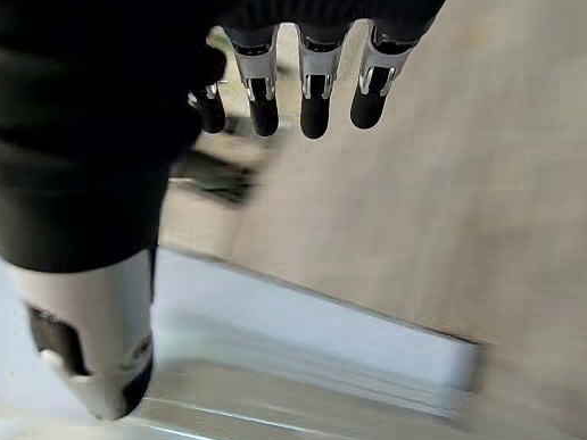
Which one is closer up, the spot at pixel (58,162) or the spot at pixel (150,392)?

the spot at pixel (58,162)

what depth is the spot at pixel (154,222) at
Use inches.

about 2.7 inches

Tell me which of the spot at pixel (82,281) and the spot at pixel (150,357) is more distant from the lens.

the spot at pixel (150,357)

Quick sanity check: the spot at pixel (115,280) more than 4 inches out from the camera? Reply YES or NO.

NO

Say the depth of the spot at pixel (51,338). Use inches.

about 2.6 inches

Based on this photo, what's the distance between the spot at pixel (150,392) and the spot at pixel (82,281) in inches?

about 9.2 inches

